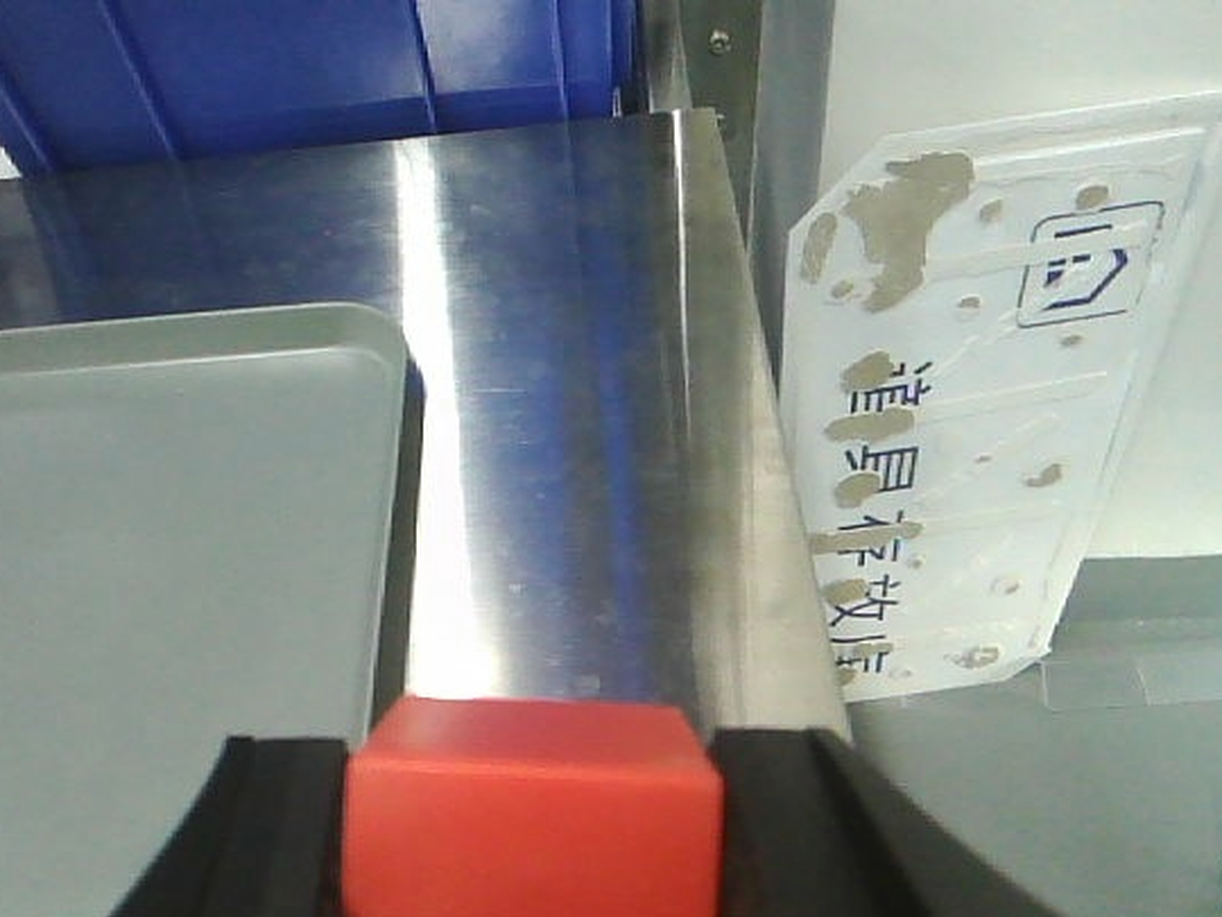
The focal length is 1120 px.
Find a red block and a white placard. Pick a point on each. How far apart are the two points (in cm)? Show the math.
Red block: pixel (532, 909), depth ≈ 9.6 cm
White placard: pixel (980, 386), depth ≈ 91.1 cm
Gap across the image ≈ 39.0 cm
Depth gap = 91.1 - 9.6 = 81.5 cm
Straight-line distance = √(gap across the image² + depth gap²) = √(39.0² + 81.5²) = 90.4 cm
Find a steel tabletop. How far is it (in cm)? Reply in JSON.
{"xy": [551, 408], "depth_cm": 41.2}
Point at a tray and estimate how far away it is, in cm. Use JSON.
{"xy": [78, 614], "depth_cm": 36.4}
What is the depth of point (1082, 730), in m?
1.15
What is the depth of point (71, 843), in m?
0.31
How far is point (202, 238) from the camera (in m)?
0.52
